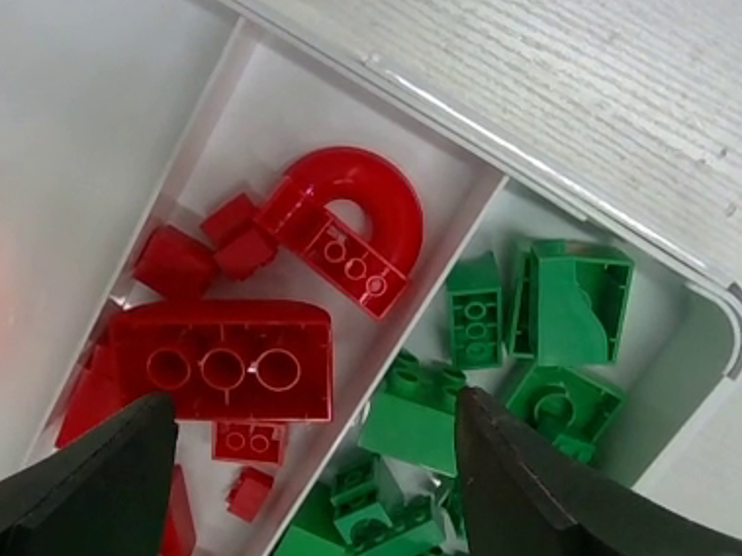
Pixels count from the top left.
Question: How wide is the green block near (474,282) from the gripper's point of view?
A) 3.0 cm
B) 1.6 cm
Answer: B

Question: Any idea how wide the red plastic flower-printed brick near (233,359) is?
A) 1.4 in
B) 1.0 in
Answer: A

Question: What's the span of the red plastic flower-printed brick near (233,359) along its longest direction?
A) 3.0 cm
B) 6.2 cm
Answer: B

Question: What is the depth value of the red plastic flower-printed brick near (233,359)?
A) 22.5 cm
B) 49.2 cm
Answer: A

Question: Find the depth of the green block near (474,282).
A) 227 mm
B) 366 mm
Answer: A

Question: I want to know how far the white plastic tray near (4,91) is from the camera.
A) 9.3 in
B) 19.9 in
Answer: A

